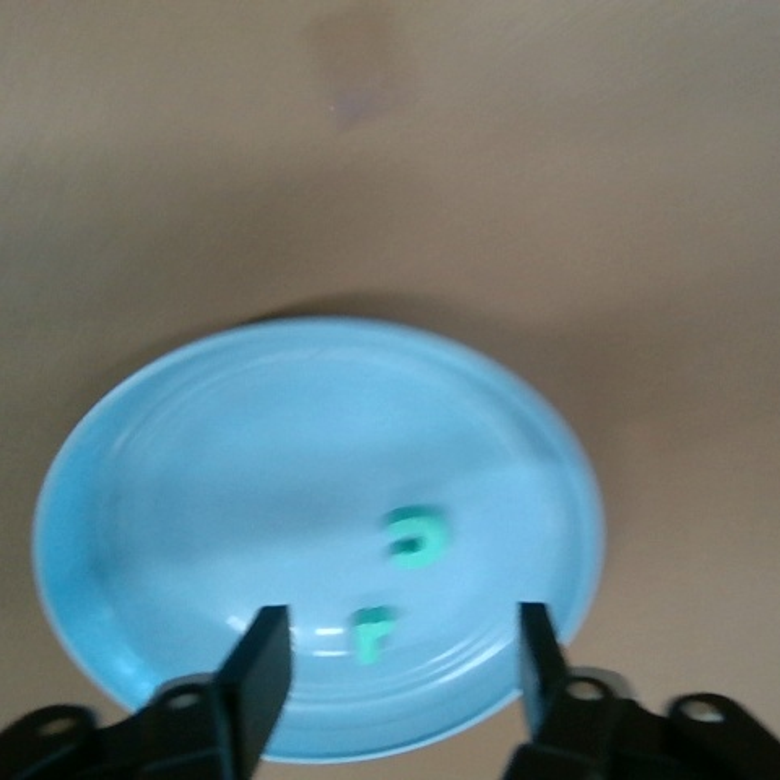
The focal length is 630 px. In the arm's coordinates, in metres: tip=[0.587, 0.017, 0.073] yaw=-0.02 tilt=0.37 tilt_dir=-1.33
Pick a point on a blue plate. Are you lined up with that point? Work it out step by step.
Blue plate: at (355, 472)
Spot straight below the gripper: (395, 475)
Gap right in the picture ≈ -0.015 m
Gap up in the picture ≈ 0.003 m
Picture right, in the arm's axes = (cos(yaw), sin(yaw)) = (cos(-0.02), sin(-0.02)) = (1.000, -0.020)
Picture up, in the arm's axes = (-sin(yaw), cos(yaw)) = (0.020, 1.000)
Move = gap right · picture right + gap up · picture up = -0.015 · (1.000, -0.020) + 0.003 · (0.020, 1.000) = (-0.015, 0.003) m
New position = tip + move = (0.587, 0.017) + (-0.015, 0.003) = (0.572, 0.020) m
Distance to move = √((-0.015)² + 0.003²) = 0.015 m
Lined up (within 0.02 m)? 0.015 < 0.02, so yes
